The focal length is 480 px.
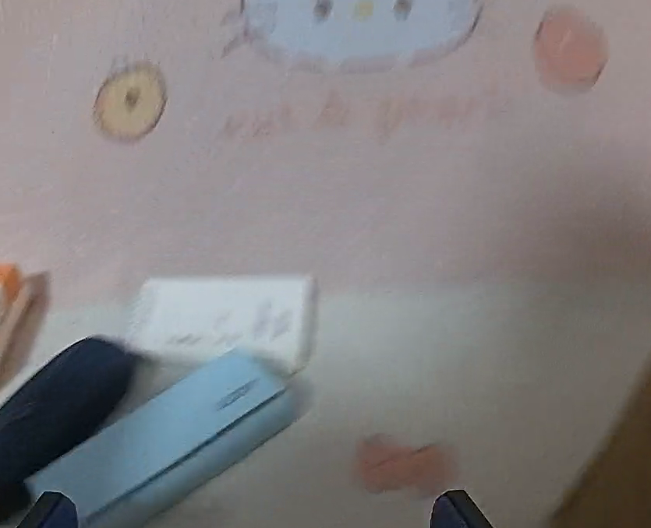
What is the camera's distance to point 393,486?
0.805 feet

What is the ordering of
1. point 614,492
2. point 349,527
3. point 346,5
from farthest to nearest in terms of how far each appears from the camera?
point 346,5
point 349,527
point 614,492

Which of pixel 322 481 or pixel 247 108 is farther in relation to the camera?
pixel 247 108

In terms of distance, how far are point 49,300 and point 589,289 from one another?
0.458m

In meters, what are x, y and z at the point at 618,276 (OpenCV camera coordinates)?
(0.242, -0.002, 0.342)

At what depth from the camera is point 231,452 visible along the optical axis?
0.250 meters

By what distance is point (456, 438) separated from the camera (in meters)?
0.266

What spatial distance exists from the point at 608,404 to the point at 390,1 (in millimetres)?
318

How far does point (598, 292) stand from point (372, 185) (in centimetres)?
20.1

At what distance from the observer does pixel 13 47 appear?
1.069 feet

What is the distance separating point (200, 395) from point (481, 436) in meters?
0.170

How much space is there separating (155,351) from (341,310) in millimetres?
137

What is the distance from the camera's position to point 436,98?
339 millimetres

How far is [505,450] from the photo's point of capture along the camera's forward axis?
0.257 metres

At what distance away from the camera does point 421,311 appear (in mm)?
347

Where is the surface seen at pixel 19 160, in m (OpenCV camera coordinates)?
(-0.262, -0.105, 0.358)

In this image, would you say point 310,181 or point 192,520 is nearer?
point 192,520

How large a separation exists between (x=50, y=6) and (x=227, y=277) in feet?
0.929

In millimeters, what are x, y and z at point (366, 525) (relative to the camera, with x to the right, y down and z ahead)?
(26, 137, 228)

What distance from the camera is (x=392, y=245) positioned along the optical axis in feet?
1.192

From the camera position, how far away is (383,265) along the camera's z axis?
0.366 meters

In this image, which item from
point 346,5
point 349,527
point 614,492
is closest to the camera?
point 614,492
